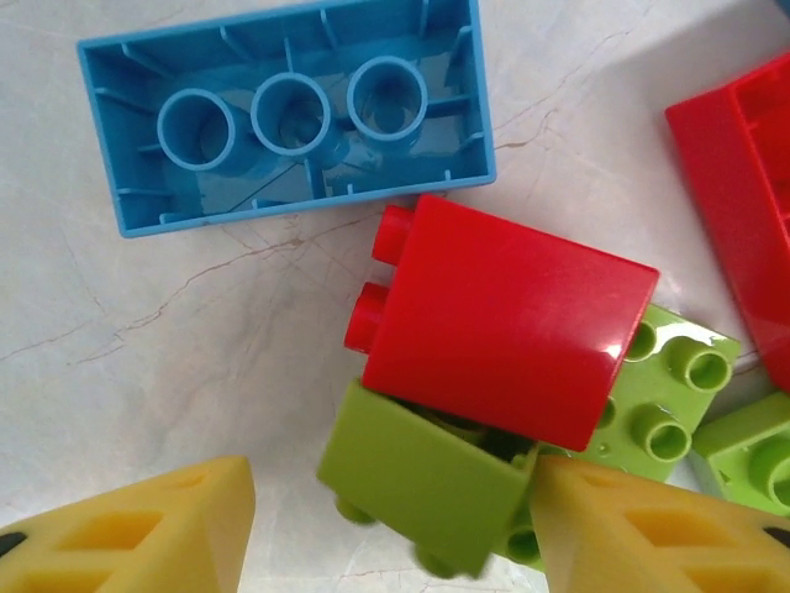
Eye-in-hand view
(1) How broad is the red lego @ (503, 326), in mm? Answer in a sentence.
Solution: The breadth of the red lego @ (503, 326) is about 37mm.
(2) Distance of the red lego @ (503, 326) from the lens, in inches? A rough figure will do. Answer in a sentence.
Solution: The red lego @ (503, 326) lies at roughly 3in from the camera.
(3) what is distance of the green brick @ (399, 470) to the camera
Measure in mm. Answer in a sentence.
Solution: From where the picture was taken, the green brick @ (399, 470) is about 79mm away.
